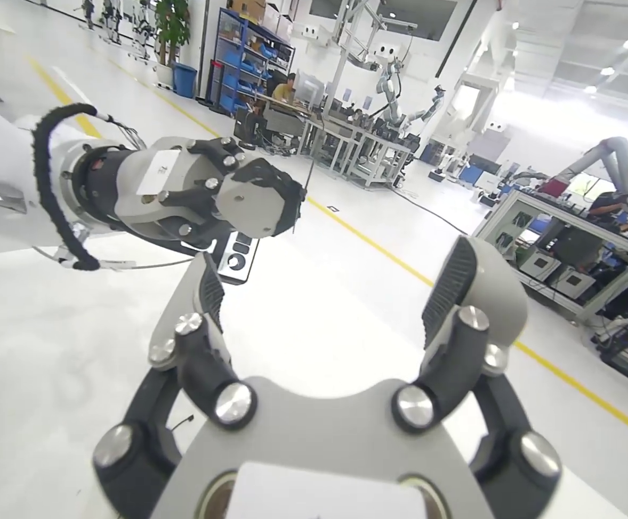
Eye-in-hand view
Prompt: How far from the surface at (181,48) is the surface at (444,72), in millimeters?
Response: ~5222 mm

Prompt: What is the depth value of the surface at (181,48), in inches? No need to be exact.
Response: ~167 in

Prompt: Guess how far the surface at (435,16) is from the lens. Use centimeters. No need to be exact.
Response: ~423 cm

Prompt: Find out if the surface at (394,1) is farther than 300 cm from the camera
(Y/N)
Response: Y

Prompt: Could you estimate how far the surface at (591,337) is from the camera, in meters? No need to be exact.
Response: ~2.25 m

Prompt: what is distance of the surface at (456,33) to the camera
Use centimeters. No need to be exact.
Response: ~412 cm

